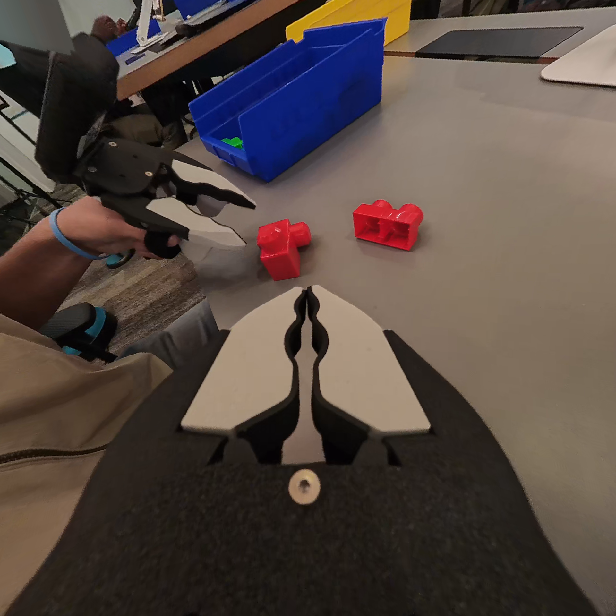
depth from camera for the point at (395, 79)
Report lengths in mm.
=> It's 502mm away.
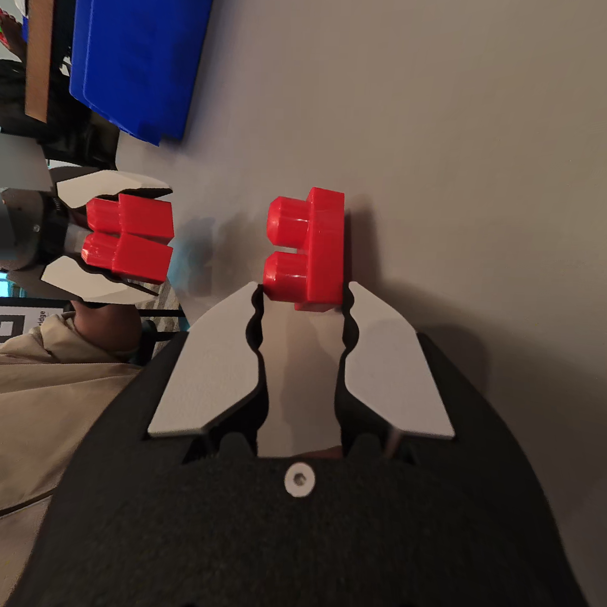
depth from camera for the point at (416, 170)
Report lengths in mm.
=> It's 131mm away.
